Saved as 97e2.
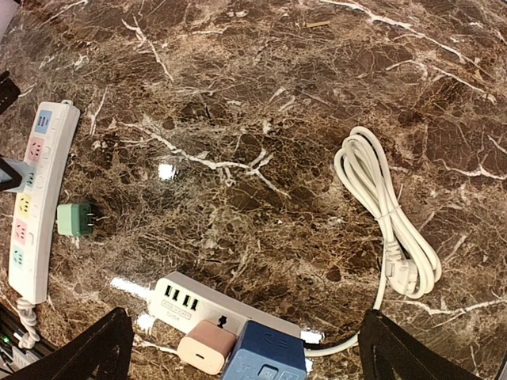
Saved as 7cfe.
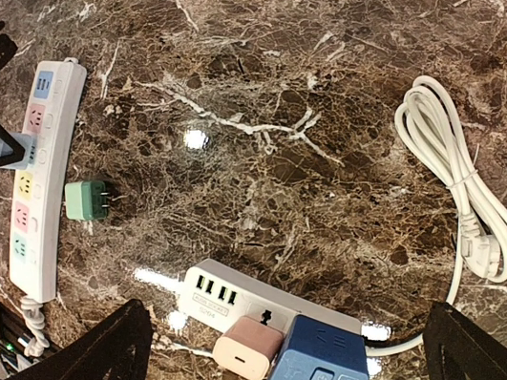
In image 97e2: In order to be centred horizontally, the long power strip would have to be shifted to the right.
